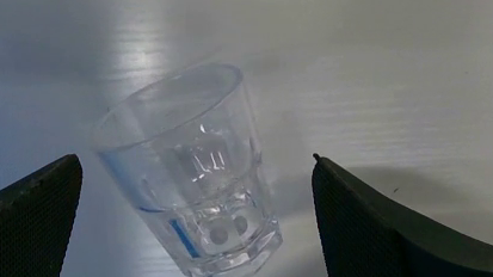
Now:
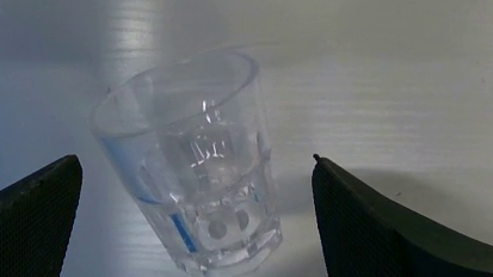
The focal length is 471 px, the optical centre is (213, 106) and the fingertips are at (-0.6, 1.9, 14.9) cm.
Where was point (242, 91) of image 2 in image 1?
[226, 99]
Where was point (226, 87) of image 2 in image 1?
[217, 98]
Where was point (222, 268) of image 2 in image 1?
[225, 271]
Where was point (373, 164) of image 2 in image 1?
[367, 161]
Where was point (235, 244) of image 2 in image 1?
[235, 247]
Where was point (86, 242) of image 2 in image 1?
[99, 258]
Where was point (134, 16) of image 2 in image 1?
[129, 38]
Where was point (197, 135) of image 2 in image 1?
[195, 147]
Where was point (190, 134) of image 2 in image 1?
[188, 146]
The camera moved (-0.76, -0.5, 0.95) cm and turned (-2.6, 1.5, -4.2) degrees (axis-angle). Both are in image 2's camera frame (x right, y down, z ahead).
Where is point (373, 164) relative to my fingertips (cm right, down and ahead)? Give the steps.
In image 1: (367, 161)
Lens distortion: small
Corrected for the turn = (367, 161) rotated by (2.6, -1.5, 4.2) degrees = (349, 150)
Disparity in x = 349 - 373 = -24 px
Pixels from centre = 349 - 213 = 136 px
Depth = (focal length * move right - pixels from centre * move ahead) / disparity = (471 * (-0.76) - 136 * 0.95) / (-24) = (-357.96 - 129.2) / (-24) = -487.16 / (-24) = 20.3 cm
Right of the camera = (x - centre x) * depth / focal length = (373 - 213) * 20.3 / 471 = 6.9 cm
Down from the camera = (y - centre y) * depth / focal length = (164 - 106) * 20.3 / 471 = 2.5 cm
From the fingertips = (right, down, depth) - fingertips = (6.9, 2.5, 20.3) - (-0.6, 1.9, 14.9) = (7.5, 0.6, 5.4) cm
Between the fingers? no
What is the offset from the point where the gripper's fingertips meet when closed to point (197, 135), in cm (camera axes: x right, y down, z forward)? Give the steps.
In image 1: (195, 147)
Lens distortion: small
Corrected for the turn = (195, 147) rotated by (2.6, -1.5, 4.2) degrees = (181, 124)
Disparity in x = 181 - 197 = -16 px
Pixels from centre = 181 - 213 = -32 px
Depth = (focal length * move right - pixels from centre * move ahead) / disparity = (471 * (-0.76) - (-32) * 0.95) / (-16) = (-357.96 - (-30.4)) / (-16) = -327.56 / (-16) = 20.5 cm
Right of the camera = (x - centre x) * depth / focal length = (197 - 213) * 20.5 / 471 = -0.7 cm
Down from the camera = (y - centre y) * depth / focal length = (135 - 106) * 20.5 / 471 = 1.3 cm
From the fingertips = (right, down, depth) - fingertips = (-0.7, 1.3, 20.5) - (-0.6, 1.9, 14.9) = (-0.1, -0.6, 5.6) cm
Between the fingers? no
